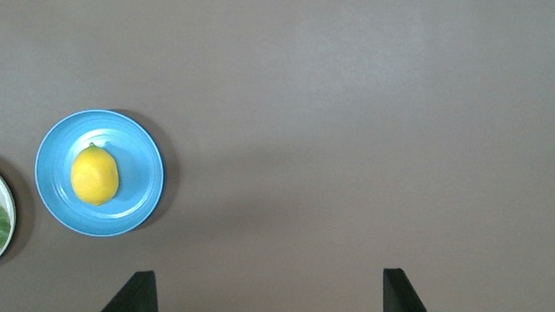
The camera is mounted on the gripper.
Is the blue plate at (111, 130) small enough across to fit a 130 millimetres opening?
(A) Yes
(B) No
B
How wide must the gripper open to fit around the lemon at (93, 171)?
(A) 55 millimetres
(B) 79 millimetres
B
The blue plate at (111, 130) from the lemon at (93, 171), distance?
(A) 22 millimetres
(B) 42 millimetres
(C) 77 millimetres
(D) 12 millimetres
C
